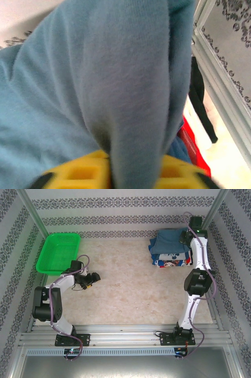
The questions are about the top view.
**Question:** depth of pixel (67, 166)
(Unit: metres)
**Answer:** 0.07 metres

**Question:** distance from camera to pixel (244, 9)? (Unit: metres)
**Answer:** 0.25 metres

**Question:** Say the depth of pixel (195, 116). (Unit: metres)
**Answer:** 0.22 metres

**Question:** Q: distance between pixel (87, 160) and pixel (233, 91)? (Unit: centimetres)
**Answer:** 33 centimetres

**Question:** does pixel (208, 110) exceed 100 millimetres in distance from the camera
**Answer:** yes

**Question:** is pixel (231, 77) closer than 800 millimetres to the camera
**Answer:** yes

